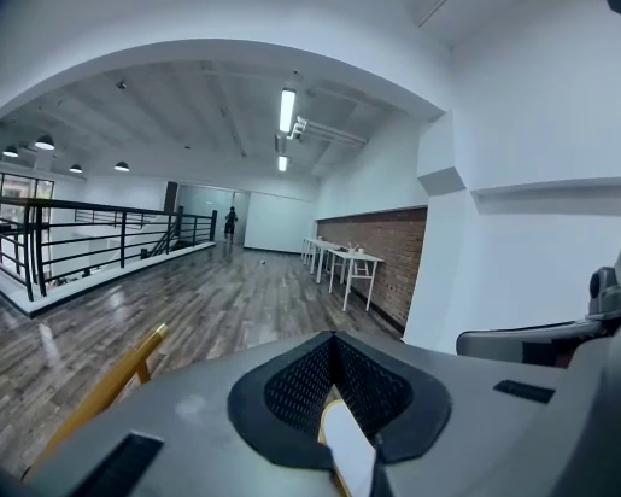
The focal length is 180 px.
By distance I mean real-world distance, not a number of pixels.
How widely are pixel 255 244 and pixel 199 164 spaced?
2.999 meters

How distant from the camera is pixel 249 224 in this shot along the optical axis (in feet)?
18.406

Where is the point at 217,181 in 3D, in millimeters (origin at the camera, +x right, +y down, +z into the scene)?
(-2837, -1998, 5121)

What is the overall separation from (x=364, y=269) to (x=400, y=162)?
1.453 m

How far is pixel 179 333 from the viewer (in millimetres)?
1363

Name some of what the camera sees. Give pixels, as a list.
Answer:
- thin white strip (347, 450)

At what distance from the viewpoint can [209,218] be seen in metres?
5.077

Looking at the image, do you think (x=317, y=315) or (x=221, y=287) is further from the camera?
(x=221, y=287)

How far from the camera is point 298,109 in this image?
2.755 metres

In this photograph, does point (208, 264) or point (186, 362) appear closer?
point (186, 362)

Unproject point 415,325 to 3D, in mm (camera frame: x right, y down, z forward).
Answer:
(903, 682, 1387)

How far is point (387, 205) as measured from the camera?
2.178 metres

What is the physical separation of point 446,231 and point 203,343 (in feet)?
7.033

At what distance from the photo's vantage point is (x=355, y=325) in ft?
6.420

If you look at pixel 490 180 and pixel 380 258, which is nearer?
pixel 490 180

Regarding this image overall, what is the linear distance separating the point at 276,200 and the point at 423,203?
4.747m

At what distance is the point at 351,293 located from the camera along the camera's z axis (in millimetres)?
3038

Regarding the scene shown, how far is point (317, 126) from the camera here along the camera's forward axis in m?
2.678
